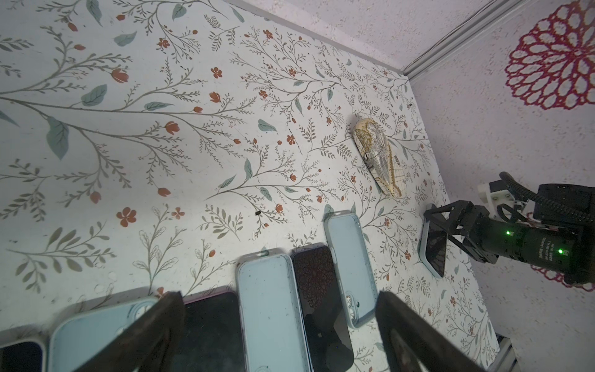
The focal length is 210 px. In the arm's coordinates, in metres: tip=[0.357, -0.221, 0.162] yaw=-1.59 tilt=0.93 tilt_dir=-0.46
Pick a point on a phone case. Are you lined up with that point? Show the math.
Phone case: at (354, 273)
Where the gripper would land if lowered straight down: (211, 280)
Gap right in the image: about 0.210 m
Gap up in the image: about 0.001 m
Image right, in the arm's axes = (cos(yaw), sin(yaw)) = (cos(-1.59), sin(-1.59)) = (-0.019, -1.000)
Image up, in the arm's axes = (-sin(yaw), cos(yaw)) = (1.000, -0.019)
Move = gap right * image right + gap up * image up = 0.210 * (-0.019, -1.000) + 0.001 * (1.000, -0.019) = (-0.003, -0.210) m
New position = tip + move = (0.357, -0.221) + (-0.003, -0.210) = (0.354, -0.431) m
Distance to move = sqrt((-0.003)^2 + (-0.210)^2) = 0.210 m
Lined up (within 0.02 m)? 0.210 >= 0.02, so no
